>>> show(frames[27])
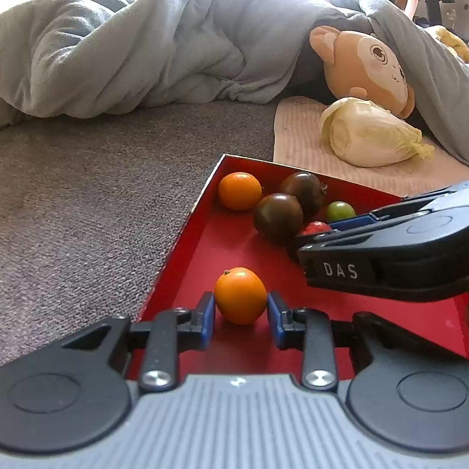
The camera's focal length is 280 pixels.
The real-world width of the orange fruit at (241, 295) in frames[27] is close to 32 millimeters.
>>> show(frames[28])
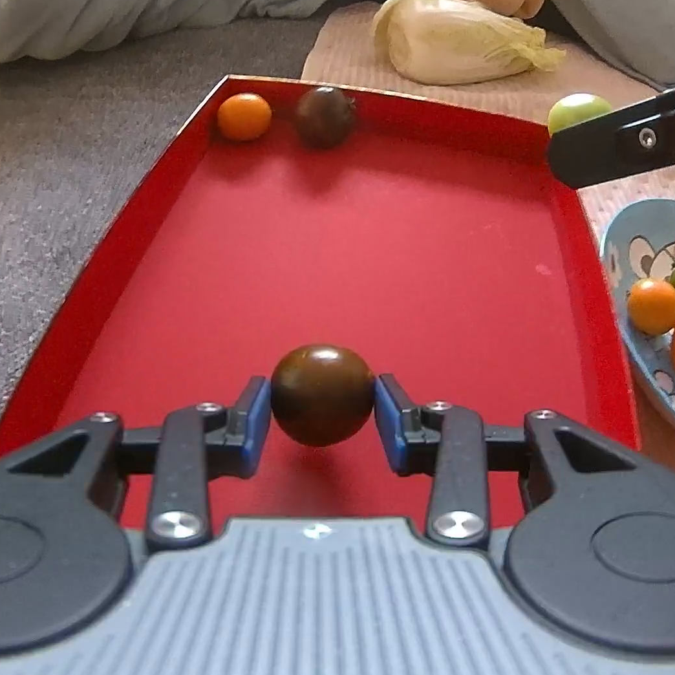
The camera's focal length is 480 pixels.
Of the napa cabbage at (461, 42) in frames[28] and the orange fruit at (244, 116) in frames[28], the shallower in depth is the orange fruit.
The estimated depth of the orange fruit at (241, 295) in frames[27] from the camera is 146 millimeters.
